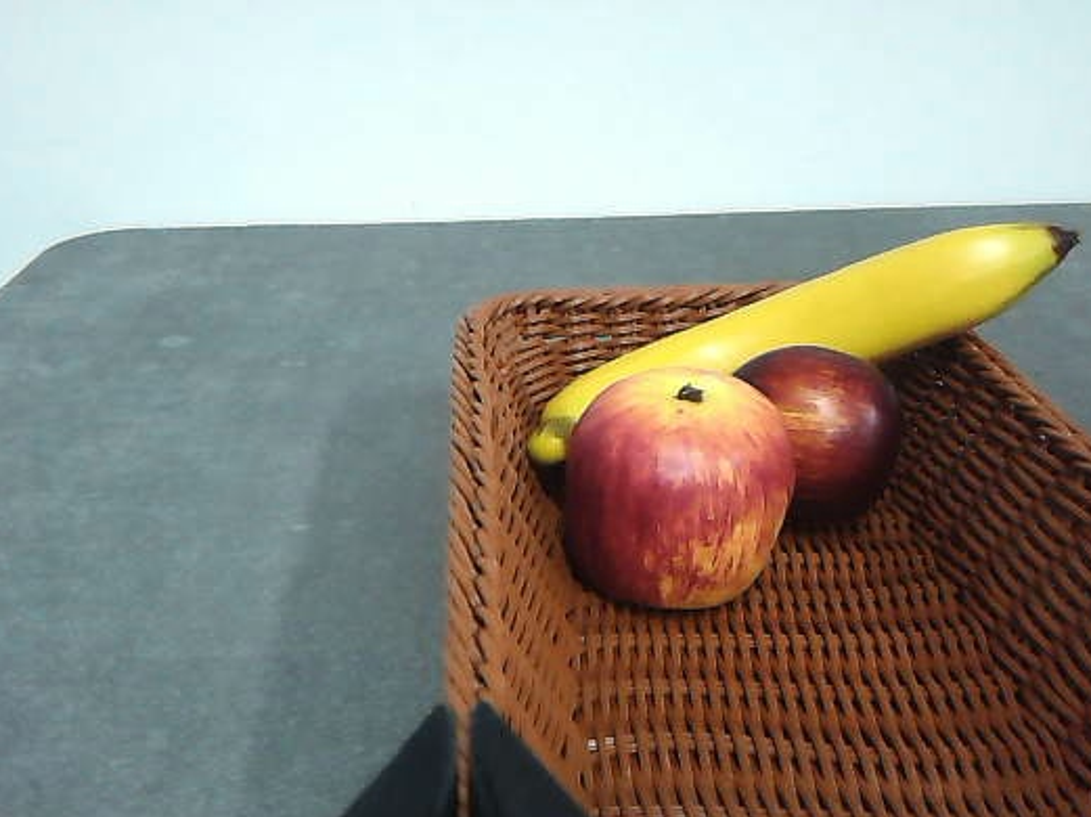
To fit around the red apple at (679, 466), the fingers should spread 7 cm.
